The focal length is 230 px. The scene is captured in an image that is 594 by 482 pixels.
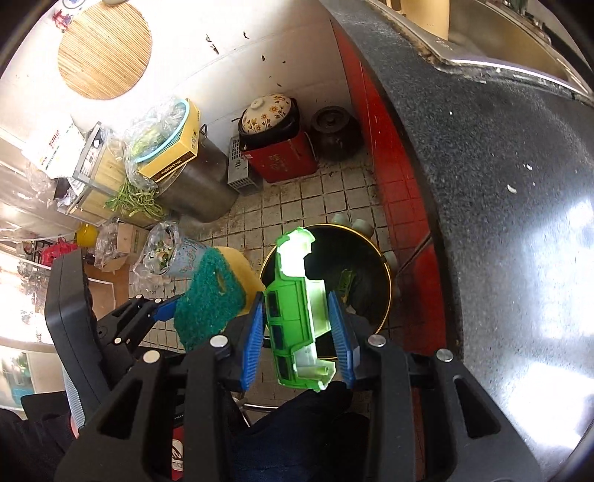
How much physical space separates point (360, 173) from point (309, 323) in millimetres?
948

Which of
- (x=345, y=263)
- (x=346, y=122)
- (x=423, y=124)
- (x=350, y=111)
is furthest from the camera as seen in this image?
(x=350, y=111)

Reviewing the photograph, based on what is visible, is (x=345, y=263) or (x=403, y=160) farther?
(x=345, y=263)

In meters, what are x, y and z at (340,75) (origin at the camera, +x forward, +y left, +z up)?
(0.734, -0.169, 0.686)

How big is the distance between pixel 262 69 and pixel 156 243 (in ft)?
2.884

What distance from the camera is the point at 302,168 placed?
962 millimetres

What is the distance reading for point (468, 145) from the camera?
0.351 feet

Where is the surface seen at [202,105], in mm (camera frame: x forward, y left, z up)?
(819, 431, 618)

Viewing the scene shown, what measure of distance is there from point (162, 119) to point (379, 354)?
880 mm

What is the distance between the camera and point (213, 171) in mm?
926

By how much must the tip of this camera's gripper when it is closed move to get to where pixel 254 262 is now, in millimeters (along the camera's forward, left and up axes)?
(871, 196, -46)

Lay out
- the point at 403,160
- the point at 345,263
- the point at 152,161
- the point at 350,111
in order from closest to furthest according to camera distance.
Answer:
1. the point at 403,160
2. the point at 345,263
3. the point at 152,161
4. the point at 350,111

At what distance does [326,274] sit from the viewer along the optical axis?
0.592 metres

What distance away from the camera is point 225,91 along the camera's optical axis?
771mm

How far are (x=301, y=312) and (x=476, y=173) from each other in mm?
130

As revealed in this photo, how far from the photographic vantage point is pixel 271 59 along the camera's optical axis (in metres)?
0.650

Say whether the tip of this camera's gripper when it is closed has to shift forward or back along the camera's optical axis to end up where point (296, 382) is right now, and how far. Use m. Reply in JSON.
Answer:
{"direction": "back", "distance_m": 0.039}

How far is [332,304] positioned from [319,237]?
34.8cm

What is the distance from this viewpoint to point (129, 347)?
0.133 meters

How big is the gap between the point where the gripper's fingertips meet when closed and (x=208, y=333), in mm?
86

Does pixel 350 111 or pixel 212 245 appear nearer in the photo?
pixel 350 111

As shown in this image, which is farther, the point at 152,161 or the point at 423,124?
the point at 152,161

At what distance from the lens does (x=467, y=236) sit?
0.099 m

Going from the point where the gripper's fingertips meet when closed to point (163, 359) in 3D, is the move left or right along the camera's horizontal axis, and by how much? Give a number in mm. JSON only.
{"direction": "left", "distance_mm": 48}

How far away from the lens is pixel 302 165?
0.937 meters

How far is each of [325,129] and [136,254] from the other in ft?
4.070

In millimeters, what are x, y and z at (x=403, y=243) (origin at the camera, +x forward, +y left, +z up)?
(465, -230, 1)
